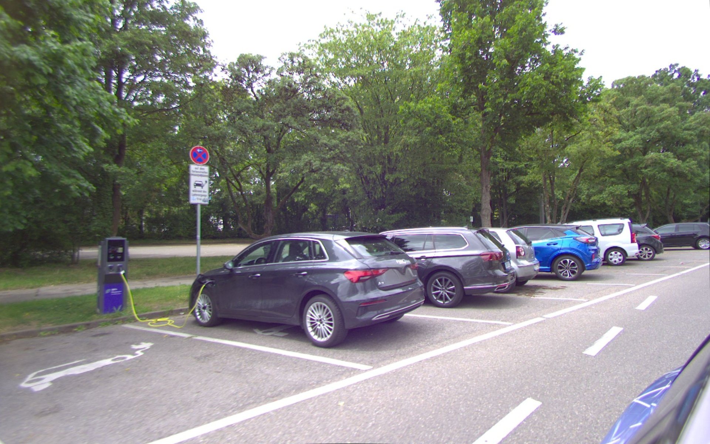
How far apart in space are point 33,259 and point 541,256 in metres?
17.3

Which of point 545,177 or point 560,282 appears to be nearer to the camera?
point 560,282

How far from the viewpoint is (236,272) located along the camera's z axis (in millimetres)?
5619

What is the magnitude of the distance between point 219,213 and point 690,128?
1419 inches

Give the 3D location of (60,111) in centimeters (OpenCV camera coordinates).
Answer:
(-551, -194, 697)

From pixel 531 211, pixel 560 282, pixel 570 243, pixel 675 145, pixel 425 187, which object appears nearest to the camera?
pixel 560 282

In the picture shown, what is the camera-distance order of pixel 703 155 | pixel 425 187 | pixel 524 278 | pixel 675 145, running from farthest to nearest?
pixel 675 145 → pixel 703 155 → pixel 425 187 → pixel 524 278

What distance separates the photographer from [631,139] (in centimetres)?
2478

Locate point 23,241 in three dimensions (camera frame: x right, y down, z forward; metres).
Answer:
(-11.21, 0.77, 12.60)

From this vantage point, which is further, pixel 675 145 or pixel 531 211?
pixel 531 211

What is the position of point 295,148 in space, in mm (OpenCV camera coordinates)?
(-2222, -2684, 14863)

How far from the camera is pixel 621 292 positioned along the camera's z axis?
738 cm

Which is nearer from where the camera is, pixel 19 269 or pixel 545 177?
pixel 19 269

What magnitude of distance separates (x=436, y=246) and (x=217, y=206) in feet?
98.8

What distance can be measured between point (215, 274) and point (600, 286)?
8137 mm

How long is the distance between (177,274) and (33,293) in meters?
4.15

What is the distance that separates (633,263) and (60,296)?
1687 cm

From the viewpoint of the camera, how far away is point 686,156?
86.9ft

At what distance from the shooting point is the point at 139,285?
10.3 m

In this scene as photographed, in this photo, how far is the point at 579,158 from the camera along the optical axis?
64.8 ft

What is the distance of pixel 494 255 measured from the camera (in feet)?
21.5

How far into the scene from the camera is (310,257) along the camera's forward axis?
190 inches

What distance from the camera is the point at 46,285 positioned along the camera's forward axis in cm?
1039
